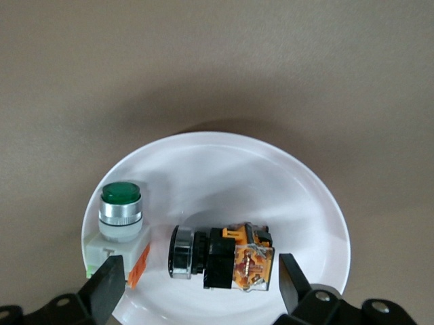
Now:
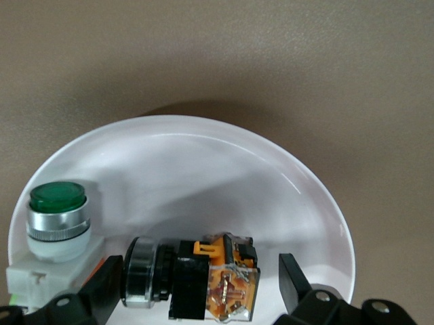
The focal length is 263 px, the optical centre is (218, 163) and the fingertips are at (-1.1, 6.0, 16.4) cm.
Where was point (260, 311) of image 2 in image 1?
[274, 283]
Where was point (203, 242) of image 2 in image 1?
[229, 229]
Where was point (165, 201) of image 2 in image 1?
[199, 197]
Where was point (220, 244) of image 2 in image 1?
[242, 230]
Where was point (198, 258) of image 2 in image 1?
[226, 240]
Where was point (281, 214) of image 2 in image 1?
[290, 206]
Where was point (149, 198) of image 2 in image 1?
[187, 194]
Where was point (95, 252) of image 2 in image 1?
[145, 236]
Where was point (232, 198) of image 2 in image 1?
[251, 194]
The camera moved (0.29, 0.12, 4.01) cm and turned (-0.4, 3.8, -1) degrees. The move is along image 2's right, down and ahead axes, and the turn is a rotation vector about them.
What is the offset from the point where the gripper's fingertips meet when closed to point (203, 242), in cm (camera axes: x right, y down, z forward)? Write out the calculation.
In image 1: (229, 229)
Lens distortion: small
Without the rotation = (229, 229) rotated by (0.4, -3.8, 1) degrees = (210, 227)
Parallax in y = 227 - 242 = -15 px
Pixels from centre = 227 - 163 = 64 px
Depth = (focal length · move down - pixels from centre · move ahead) / parallax = (263 · 0.12 - 64 · 4.01) / (-15) = (31.56 - 256.64) / (-15) = -225.08 / (-15) = 15.0 cm
Right of the camera = (x - centre x) · depth / focal length = (203 - 218) · 15.0 / 263 = -0.9 cm
Down from the camera = (y - centre y) · depth / focal length = (242 - 163) · 15.0 / 263 = 4.5 cm
From the fingertips = (right, down, depth) - fingertips = (-0.9, 4.5, 15.0) - (-1.1, 6.0, 16.4) = (0.2, -1.5, -1.4) cm
Would the fingertips close on that exact spot? maybe
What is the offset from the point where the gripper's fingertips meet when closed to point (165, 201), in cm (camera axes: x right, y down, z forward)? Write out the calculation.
In image 1: (199, 197)
Lens distortion: small
Without the rotation = (199, 197) rotated by (0.4, -3.8, 1) degrees = (181, 195)
Parallax in x = 181 - 165 = 16 px
Pixels from centre = 181 - 218 = -37 px
Depth = (focal length · move right - pixels from centre · move ahead) / parallax = (263 · 0.29 - (-37) · 4.01) / 16 = (76.27 - (-148.37)) / 16 = 224.64 / 16 = 14.0 cm
Right of the camera = (x - centre x) · depth / focal length = (165 - 218) · 14.0 / 263 = -2.8 cm
Down from the camera = (y - centre y) · depth / focal length = (201 - 163) · 14.0 / 263 = 2.0 cm
From the fingertips = (right, down, depth) - fingertips = (-2.8, 2.0, 14.0) - (-1.1, 6.0, 16.4) = (-1.7, -4.0, -2.4) cm
Would the fingertips close on that exact spot? no
